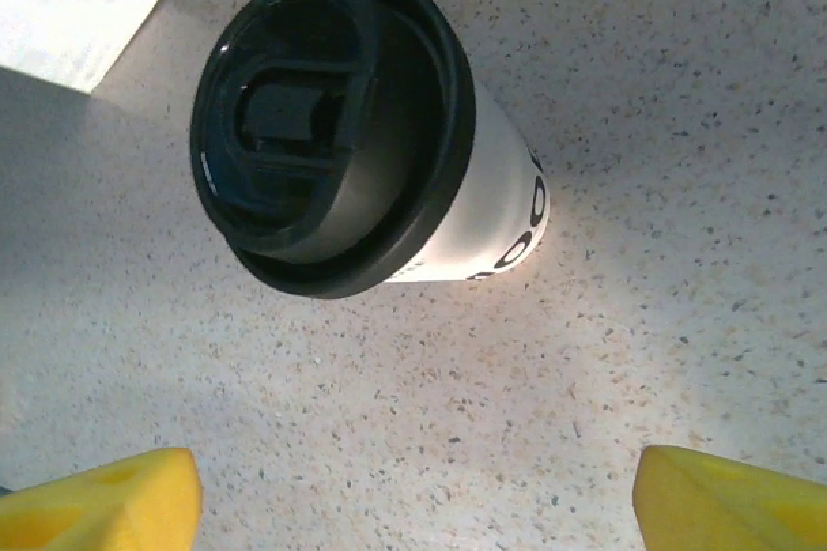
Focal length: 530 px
Input: Give the horizontal offset in the image from the fingertips to the white bag at <53, 7>. Measure in cm. Answer in JSON. Use signs: + is right.
Output: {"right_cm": -24.7}
Input: Give the horizontal offset in the image from the fingertips to the lidded cup at <508, 206>. Measure in cm. Answer in JSON. Count right as positive.
Output: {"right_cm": 3.0}
Input: From where this photo was taken, how far away is the white bag at <53, 7>? Measure in cm. Answer in JSON.
Output: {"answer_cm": 36.3}
Input: Does the robot need to move its hand up or down, as its camera sees things, to point at the white bag at <53, 7>? Answer in JSON.
Output: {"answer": "up"}
Input: how about the lidded cup at <508, 206>, up or down from the gripper's centerline in the gripper cam? Answer in JSON.
Output: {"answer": "up"}
